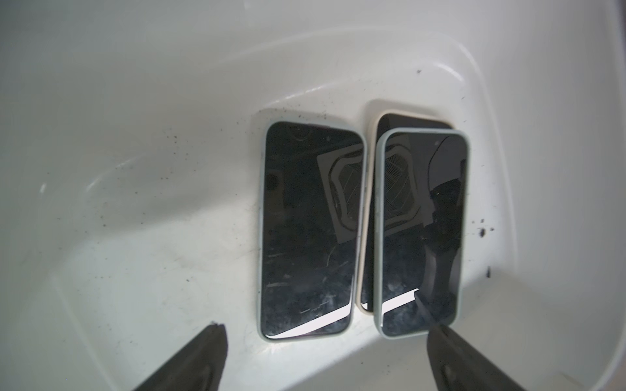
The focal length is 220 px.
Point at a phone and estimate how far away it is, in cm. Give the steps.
Location: (314, 173)
Endpoints: (304, 336), (315, 124)
Span in pixels = √((315 - 304)² + (336 - 124)²) = 212 px
Physical span ≈ 14.2 cm
Depth = focal length × physical span / span in pixels = 220 × 14.2 / 212 = 14.7 cm
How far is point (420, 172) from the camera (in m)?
0.162
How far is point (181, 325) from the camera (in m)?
0.148
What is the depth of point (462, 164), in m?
0.169
